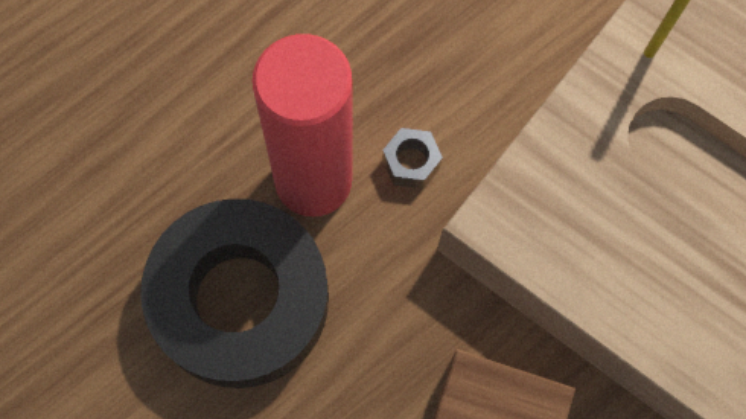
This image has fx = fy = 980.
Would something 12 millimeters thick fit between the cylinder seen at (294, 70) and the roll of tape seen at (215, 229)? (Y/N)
N

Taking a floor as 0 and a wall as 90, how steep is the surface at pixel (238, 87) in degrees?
0

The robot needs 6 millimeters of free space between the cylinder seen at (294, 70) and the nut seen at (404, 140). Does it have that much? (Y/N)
Y

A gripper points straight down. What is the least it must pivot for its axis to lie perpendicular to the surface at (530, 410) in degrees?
0

